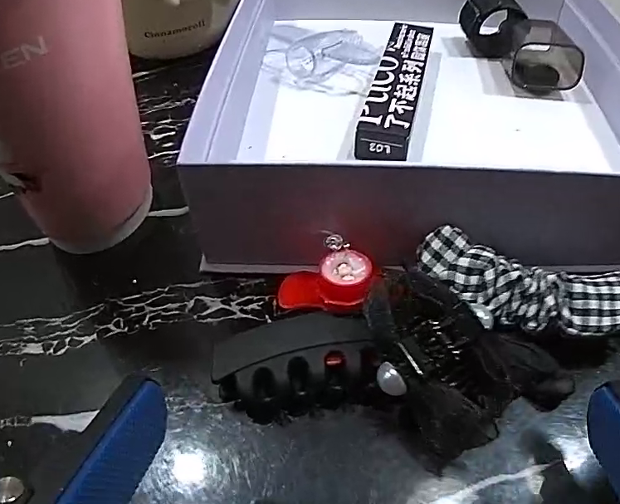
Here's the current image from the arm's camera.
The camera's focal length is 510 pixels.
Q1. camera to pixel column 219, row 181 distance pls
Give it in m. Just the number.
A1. 0.173

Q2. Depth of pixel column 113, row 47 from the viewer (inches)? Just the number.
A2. 6.6

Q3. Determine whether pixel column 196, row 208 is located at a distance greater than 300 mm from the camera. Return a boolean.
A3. False

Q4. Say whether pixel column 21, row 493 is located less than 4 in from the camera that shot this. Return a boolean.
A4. True

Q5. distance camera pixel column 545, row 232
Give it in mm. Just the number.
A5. 184

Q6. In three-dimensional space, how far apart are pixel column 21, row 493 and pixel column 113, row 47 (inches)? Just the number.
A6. 6.0

